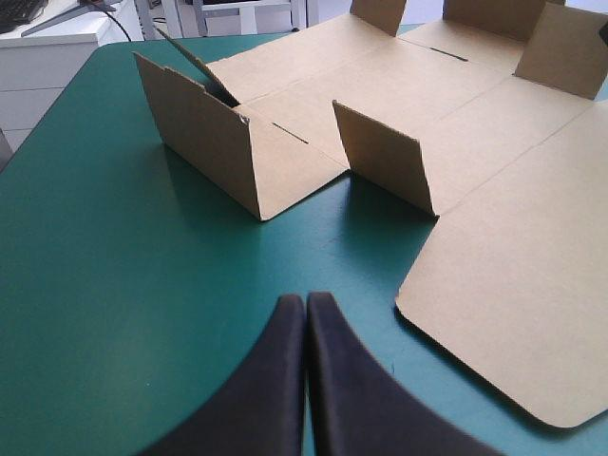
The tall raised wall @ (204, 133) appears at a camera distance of 38cm.
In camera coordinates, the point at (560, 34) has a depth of 49cm.
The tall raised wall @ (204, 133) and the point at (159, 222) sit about 8cm from each other.
